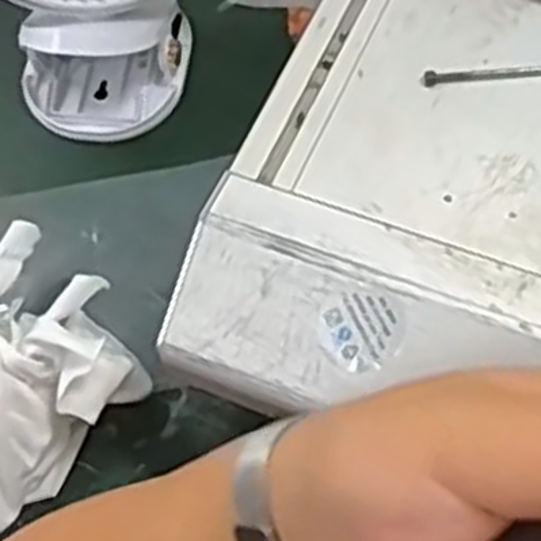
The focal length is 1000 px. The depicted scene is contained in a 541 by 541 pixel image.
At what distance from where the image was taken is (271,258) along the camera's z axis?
36.8 centimetres

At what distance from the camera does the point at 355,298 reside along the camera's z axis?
0.36m

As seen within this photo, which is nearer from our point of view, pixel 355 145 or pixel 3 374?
pixel 355 145

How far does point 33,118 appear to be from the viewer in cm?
58.4

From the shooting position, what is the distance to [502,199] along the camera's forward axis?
0.37 metres

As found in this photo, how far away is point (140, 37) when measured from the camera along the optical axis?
555 mm

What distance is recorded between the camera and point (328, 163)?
38.3cm

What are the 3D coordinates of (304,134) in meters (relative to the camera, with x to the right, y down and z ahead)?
(0.013, -0.053, 0.390)

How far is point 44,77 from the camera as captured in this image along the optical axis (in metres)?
0.59

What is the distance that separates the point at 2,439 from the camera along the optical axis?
17.65 inches

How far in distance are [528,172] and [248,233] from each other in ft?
0.35

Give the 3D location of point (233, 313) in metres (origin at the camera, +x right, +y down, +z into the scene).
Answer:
(-0.013, 0.016, 0.371)

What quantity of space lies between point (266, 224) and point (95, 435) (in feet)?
0.58

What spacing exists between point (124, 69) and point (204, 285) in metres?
0.26

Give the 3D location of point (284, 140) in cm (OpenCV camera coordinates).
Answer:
(0.5, -5.1, 39.1)

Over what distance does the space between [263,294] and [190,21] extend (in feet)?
0.97

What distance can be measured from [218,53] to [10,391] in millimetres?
244

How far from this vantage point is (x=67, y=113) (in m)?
0.59

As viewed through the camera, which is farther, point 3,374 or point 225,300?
point 3,374

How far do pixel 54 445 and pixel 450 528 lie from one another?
31.1 cm
